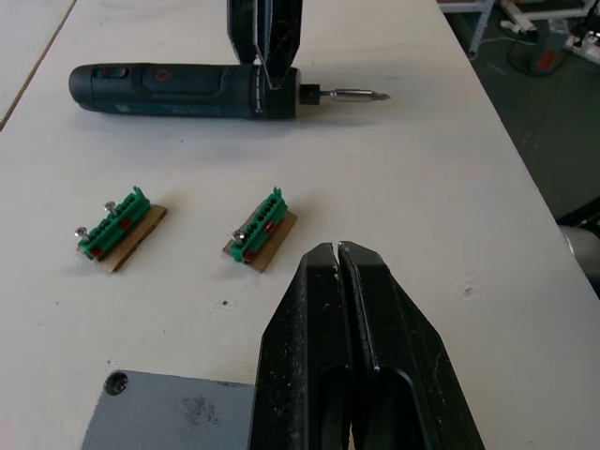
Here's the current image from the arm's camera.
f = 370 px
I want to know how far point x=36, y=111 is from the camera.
Around 297 mm
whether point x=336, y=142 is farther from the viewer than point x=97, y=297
Yes
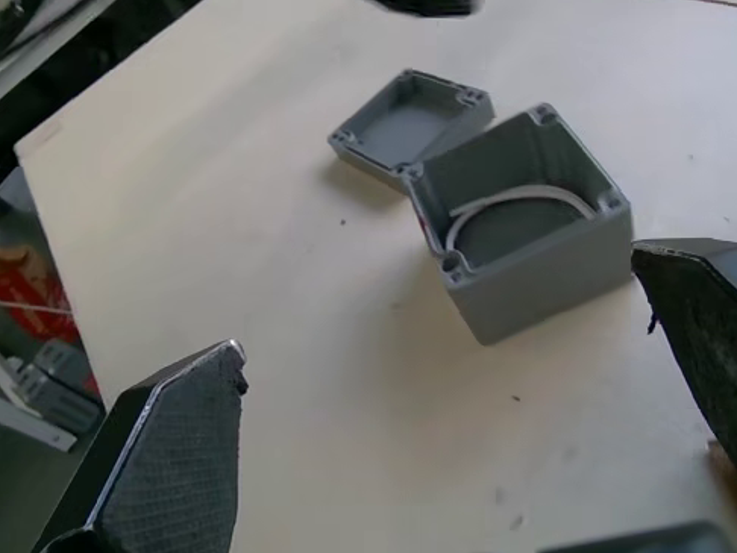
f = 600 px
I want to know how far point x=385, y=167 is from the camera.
Around 334 mm
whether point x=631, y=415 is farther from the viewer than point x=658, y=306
Yes
